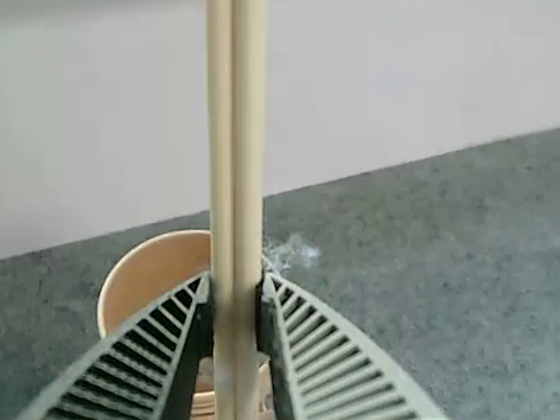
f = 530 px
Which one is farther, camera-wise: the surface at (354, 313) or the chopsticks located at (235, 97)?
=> The surface at (354, 313).
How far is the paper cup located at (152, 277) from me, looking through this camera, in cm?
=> Around 22.8 centimeters.
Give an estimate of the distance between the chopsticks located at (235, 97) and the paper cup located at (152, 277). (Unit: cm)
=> Around 13.9 centimeters.
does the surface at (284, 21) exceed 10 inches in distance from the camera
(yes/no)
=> Yes.
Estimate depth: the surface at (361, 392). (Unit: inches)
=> Around 3.5 inches.
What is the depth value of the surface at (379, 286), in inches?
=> Around 17.4 inches.
